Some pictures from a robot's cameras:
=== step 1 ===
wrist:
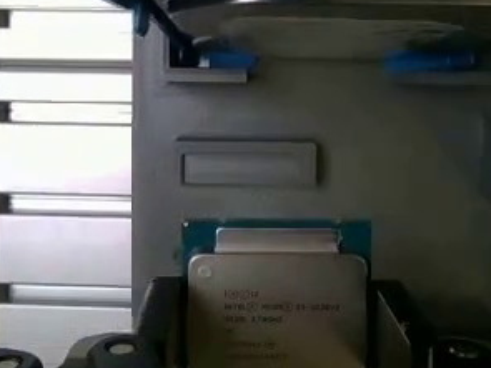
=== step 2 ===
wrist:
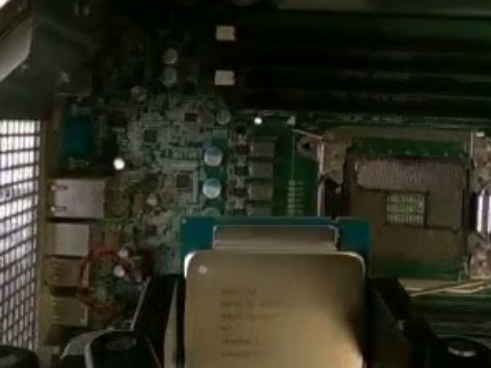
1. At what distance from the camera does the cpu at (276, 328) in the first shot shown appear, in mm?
Roughly 143 mm.
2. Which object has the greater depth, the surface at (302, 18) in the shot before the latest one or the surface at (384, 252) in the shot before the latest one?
The surface at (384, 252) in the shot before the latest one.
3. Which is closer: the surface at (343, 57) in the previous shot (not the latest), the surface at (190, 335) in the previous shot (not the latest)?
The surface at (190, 335) in the previous shot (not the latest).
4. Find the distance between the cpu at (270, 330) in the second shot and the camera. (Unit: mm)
Roughly 141 mm.
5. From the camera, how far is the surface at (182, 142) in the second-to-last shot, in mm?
Roughly 257 mm.
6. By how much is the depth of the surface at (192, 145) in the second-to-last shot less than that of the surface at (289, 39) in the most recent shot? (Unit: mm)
56 mm.
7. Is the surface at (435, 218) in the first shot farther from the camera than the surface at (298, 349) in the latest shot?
Yes.
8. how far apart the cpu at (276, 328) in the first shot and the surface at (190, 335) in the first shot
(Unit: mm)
Roughly 19 mm.
